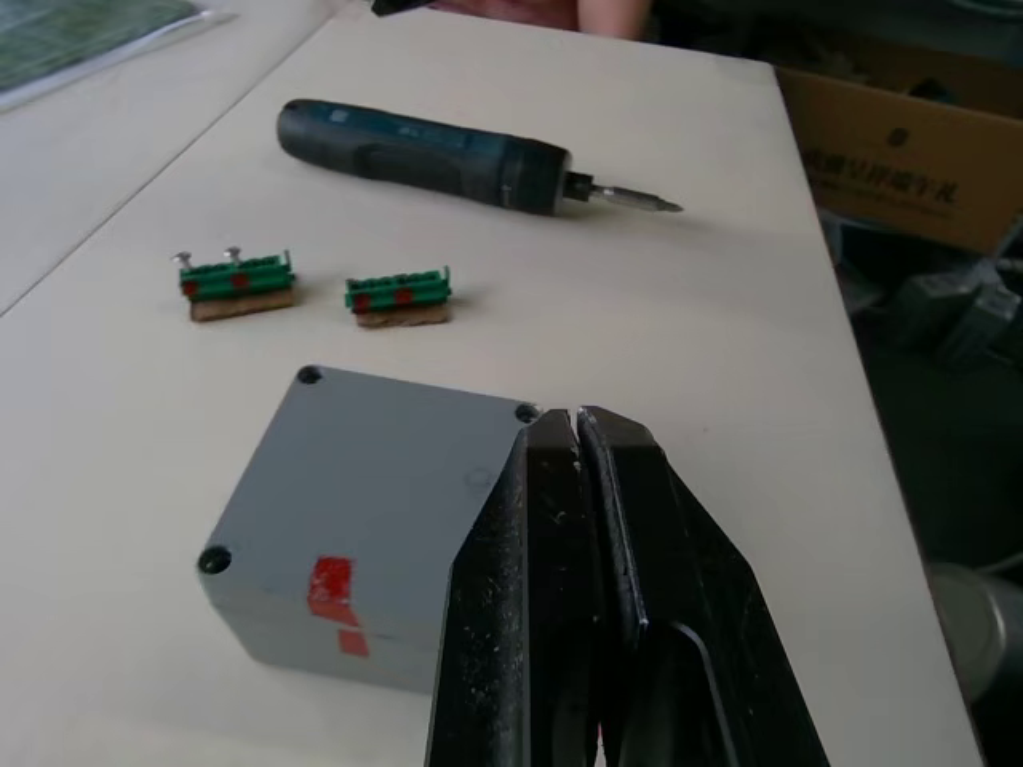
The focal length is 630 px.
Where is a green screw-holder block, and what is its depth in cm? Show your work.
Location: (378, 294)
Endpoints: (346, 298), (448, 284)
Span in pixels = √((448 - 346)² + (298 - 284)²) = 103 px
Physical span ≈ 4.5 cm
Depth = focal length × physical span / span in pixels = 630 × 4.5 / 103 = 27.5 cm
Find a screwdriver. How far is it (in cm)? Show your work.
Location: (496, 168)
Endpoints: (276, 125), (679, 206)
Span in pixels = √((679 - 276)² + (206 - 125)²) = 411 px
Physical span ≈ 22.2 cm
Depth = focal length × physical span / span in pixels = 630 × 22.2 / 411 = 34.0 cm
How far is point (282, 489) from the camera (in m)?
0.159
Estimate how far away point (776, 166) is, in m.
0.414
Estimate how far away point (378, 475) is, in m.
0.160
